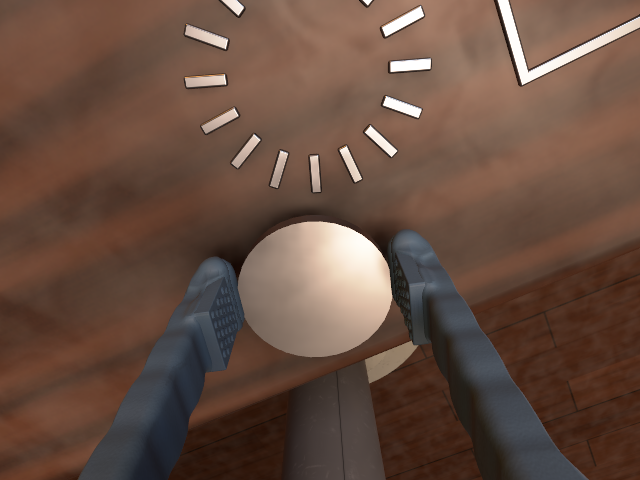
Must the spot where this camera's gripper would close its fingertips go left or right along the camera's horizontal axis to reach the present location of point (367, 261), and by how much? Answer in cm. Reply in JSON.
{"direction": "right", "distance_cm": 2.2}

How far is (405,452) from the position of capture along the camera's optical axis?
4.188ft

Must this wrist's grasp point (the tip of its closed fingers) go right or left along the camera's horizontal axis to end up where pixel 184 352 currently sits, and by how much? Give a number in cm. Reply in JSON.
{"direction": "left", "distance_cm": 3.9}

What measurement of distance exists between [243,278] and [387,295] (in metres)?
0.062

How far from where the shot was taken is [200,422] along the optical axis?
24.0 cm

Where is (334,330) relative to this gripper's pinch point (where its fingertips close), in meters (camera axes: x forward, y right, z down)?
(0.006, 0.009, 0.023)

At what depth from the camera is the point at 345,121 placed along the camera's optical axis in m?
0.174

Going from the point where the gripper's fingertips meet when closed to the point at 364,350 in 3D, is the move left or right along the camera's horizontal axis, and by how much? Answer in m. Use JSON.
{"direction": "right", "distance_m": 0.027}

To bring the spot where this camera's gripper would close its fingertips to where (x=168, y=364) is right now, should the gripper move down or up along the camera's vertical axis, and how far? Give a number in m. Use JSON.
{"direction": "down", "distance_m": 0.019}

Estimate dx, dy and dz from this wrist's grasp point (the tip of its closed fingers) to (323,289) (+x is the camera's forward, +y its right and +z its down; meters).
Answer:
(-0.002, 0.004, 0.004)

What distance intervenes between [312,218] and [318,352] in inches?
2.50

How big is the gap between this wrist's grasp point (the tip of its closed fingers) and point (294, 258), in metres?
0.015

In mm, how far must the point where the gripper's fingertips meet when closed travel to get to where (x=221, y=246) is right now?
51

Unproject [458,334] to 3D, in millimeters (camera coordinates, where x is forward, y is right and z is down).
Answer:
(112, 38, 26)

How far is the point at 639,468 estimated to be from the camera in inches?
51.83

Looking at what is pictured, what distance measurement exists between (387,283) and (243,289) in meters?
0.061

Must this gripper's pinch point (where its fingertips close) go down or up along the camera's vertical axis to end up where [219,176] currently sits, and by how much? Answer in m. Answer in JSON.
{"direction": "up", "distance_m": 0.045}

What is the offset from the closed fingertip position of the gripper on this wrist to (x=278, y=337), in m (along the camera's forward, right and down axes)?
(0.007, -0.016, 0.026)

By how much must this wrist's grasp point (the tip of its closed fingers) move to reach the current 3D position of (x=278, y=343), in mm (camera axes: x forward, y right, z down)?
(8, -16, 29)

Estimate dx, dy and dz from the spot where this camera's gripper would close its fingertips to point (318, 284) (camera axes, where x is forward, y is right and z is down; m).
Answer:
(-0.003, 0.002, 0.002)
